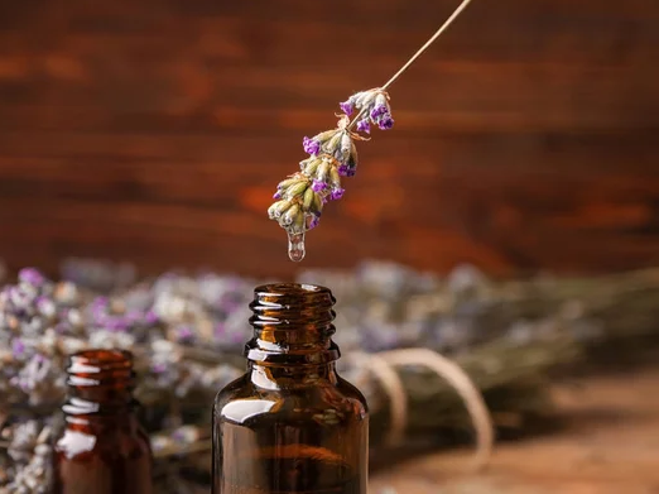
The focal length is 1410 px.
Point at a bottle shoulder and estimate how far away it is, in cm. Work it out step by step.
Location: (289, 401)
Edge pixels: (215, 402), (365, 401)
Size in pixels = √((365 − 215)² + (402 − 401)²) = 150 px
True size ≈ 3.1 cm
Distance from the camera = focal length × true size / size in pixels = 1410 × 3.1 / 150 = 29.1 cm
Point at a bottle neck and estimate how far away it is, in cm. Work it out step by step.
Location: (293, 329)
Edge pixels: (267, 284), (325, 375)
Size in pixels = √((325 − 267)² + (375 − 284)²) = 108 px
True size ≈ 2.2 cm
Distance from the camera = focal length × true size / size in pixels = 1410 × 2.2 / 108 = 28.7 cm
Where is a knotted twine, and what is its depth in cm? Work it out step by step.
Location: (447, 374)
Edge pixels: (356, 351), (494, 435)
Size in pixels = √((494 − 356)² + (435 − 351)²) = 162 px
True size ≈ 4.7 cm
Distance from the camera = focal length × true size / size in pixels = 1410 × 4.7 / 162 = 40.9 cm
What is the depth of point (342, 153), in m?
0.27
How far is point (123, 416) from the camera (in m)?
0.33
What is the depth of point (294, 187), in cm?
26.6
